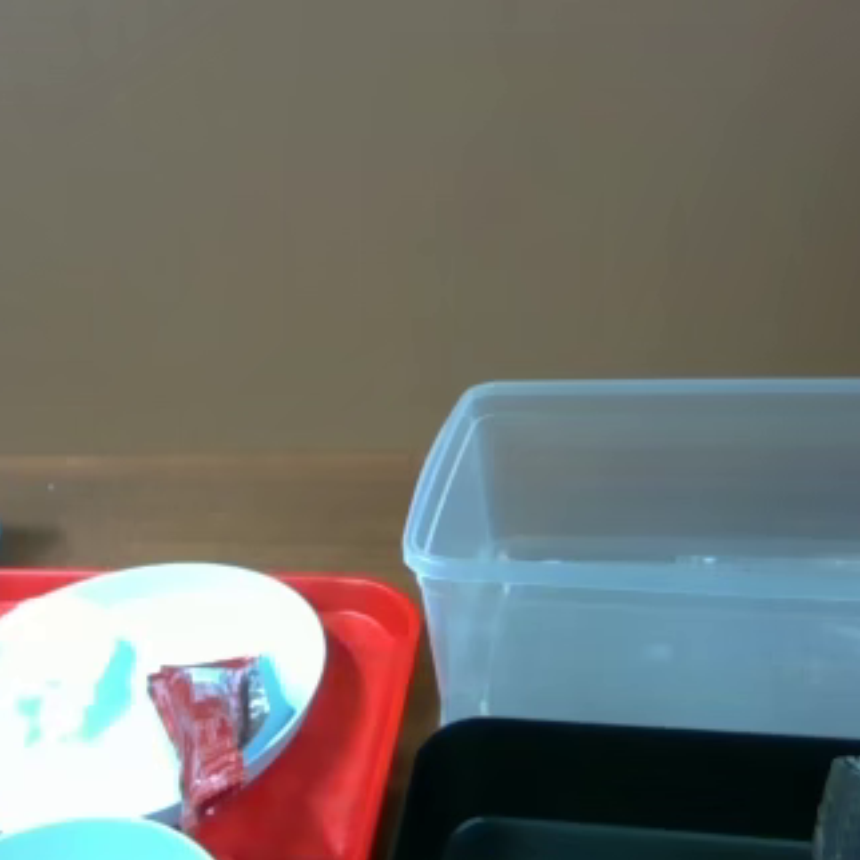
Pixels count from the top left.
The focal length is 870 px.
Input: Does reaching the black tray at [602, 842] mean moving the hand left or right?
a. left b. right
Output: b.
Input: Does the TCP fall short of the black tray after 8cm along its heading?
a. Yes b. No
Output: a.
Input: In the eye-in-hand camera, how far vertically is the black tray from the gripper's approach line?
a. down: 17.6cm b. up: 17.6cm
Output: a.
